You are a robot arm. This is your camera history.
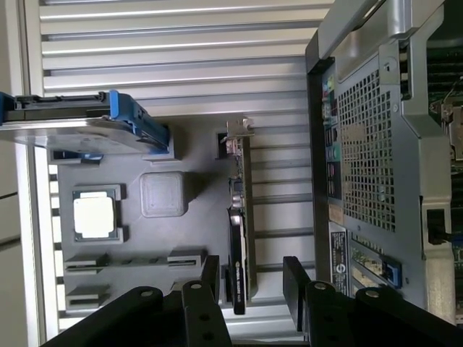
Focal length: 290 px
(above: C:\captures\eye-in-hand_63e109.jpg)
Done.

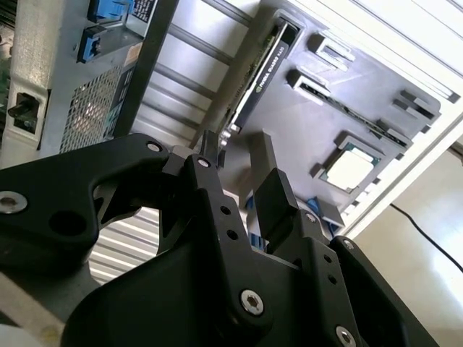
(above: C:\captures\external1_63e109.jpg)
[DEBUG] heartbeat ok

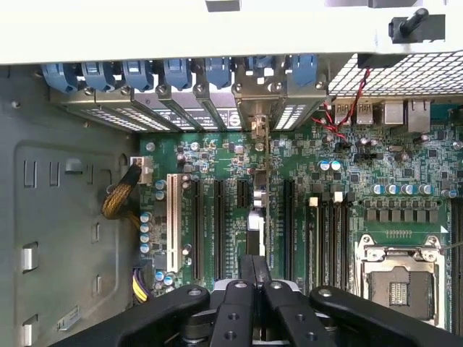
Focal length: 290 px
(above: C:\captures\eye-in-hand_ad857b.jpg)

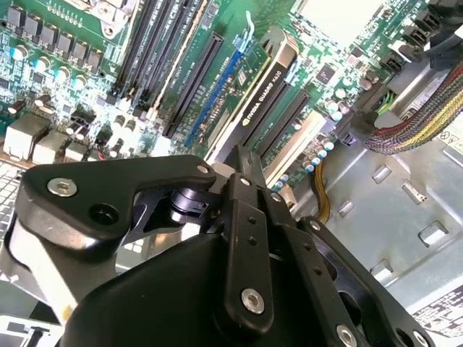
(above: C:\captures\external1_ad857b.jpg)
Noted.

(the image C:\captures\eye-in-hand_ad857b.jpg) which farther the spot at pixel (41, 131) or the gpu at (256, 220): the gpu at (256, 220)
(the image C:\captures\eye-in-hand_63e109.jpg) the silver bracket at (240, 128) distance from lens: 20 centimetres
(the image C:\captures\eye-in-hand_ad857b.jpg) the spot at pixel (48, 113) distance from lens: 15 centimetres
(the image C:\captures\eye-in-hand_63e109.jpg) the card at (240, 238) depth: 25 centimetres
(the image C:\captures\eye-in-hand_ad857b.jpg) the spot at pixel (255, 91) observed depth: 15 centimetres
